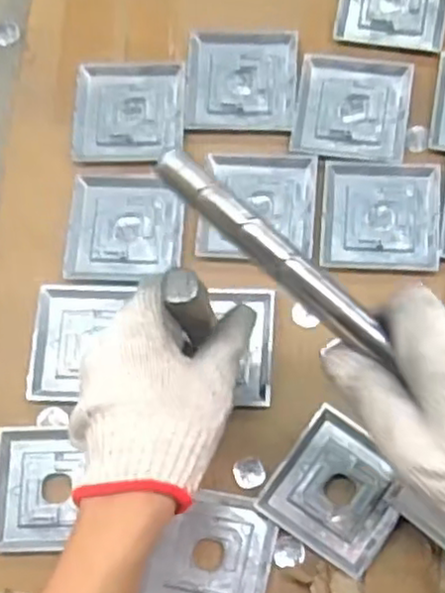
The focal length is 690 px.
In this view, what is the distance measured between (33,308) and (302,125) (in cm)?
25.9

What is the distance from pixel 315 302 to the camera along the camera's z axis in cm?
33.7

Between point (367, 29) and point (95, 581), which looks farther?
point (367, 29)

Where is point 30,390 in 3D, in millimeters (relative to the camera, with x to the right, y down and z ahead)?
(-143, 72, 531)

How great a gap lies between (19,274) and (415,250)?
0.310 metres

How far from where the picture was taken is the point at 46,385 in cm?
53.2

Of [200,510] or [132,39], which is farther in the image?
[132,39]

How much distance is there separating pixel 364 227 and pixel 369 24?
0.188m

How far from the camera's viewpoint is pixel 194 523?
0.474m

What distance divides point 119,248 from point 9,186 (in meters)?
0.116

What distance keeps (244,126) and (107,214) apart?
13.2cm

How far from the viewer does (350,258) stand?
21.22 inches

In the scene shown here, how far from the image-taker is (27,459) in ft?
1.683

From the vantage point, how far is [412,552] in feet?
1.459

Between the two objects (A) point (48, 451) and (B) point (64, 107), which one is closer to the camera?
(A) point (48, 451)

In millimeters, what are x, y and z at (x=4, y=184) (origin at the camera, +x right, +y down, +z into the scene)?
(-176, -87, 616)

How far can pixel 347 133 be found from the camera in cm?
58.2

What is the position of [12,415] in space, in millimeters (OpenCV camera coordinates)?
(-156, 91, 528)

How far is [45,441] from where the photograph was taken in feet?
1.697

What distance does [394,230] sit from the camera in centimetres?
54.0

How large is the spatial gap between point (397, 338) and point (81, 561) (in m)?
0.212

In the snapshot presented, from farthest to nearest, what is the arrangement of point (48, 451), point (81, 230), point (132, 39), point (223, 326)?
1. point (132, 39)
2. point (81, 230)
3. point (48, 451)
4. point (223, 326)

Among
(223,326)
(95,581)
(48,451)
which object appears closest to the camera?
(95,581)
